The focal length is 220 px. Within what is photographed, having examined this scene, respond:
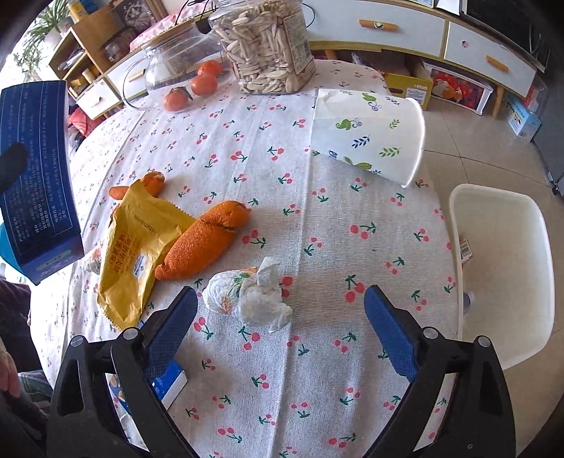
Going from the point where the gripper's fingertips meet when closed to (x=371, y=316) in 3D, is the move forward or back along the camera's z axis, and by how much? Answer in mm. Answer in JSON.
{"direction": "back", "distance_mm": 27}

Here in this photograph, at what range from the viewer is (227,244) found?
0.509 feet

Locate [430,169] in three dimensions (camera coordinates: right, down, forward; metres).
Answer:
(0.421, -0.172, 0.497)

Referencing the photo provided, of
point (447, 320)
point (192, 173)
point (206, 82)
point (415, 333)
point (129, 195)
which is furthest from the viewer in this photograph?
point (206, 82)

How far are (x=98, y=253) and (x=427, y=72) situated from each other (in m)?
1.026

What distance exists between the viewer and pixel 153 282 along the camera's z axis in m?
0.155

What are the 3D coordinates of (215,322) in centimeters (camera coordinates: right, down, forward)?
(-4.8, 6.6, 14.0)

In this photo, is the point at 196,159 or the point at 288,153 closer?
the point at 288,153

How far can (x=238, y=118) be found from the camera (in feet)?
0.731

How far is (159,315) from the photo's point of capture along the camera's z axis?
0.082m

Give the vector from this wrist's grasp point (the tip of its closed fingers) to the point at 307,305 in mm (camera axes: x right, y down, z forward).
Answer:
(15, 12, 4)

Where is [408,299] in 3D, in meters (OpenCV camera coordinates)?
(0.086, 0.047, 0.124)

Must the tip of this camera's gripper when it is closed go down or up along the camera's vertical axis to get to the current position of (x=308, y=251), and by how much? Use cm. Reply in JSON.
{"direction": "up", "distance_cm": 2.2}

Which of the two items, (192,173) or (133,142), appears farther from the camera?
(133,142)

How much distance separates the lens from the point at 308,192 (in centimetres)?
16.5

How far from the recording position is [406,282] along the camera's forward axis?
0.129 meters

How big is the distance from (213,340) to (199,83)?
0.313 m

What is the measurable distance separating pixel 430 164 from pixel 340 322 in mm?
599

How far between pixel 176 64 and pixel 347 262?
31.2 centimetres

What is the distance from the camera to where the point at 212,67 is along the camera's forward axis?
0.231 metres

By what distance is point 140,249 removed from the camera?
16.2 cm

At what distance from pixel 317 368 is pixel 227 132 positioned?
0.770ft

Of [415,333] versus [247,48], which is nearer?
[415,333]

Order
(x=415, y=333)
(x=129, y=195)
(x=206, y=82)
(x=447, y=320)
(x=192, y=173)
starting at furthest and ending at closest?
(x=206, y=82), (x=192, y=173), (x=129, y=195), (x=447, y=320), (x=415, y=333)

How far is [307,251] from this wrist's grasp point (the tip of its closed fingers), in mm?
33

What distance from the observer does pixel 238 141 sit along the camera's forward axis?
20.7cm

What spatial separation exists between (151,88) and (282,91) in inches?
7.91
